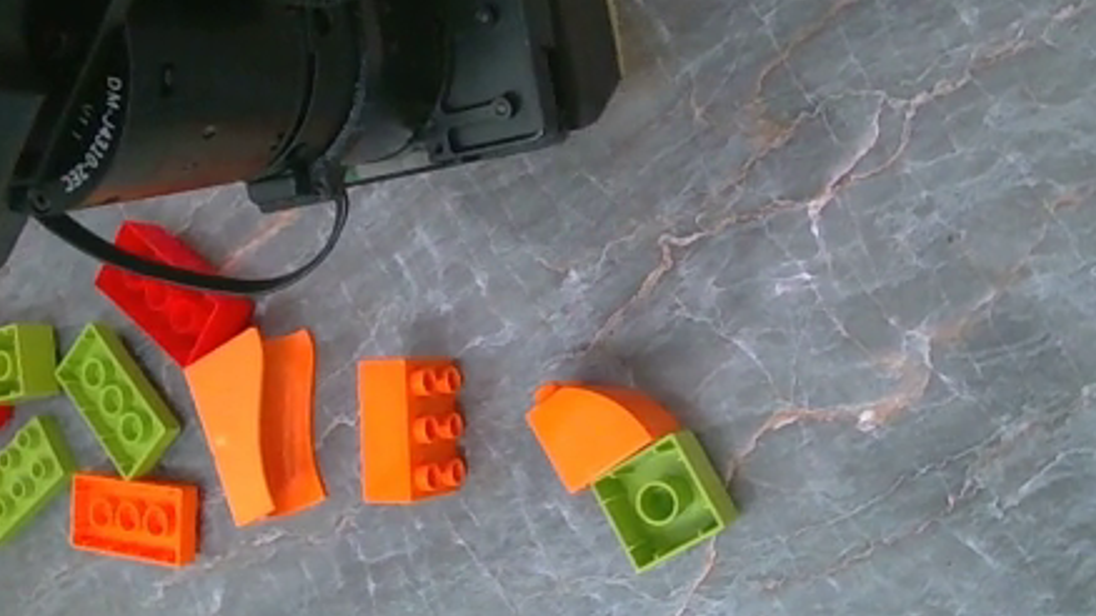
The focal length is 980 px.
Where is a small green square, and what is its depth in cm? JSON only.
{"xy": [11, 359], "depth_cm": 42.8}
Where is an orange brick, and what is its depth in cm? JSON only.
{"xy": [411, 424], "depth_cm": 32.5}
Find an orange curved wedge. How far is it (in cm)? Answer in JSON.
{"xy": [591, 429], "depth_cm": 29.4}
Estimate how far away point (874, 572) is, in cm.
28.8
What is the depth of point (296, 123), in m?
0.204
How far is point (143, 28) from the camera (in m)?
0.157
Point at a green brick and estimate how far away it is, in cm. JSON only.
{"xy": [669, 499], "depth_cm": 29.7}
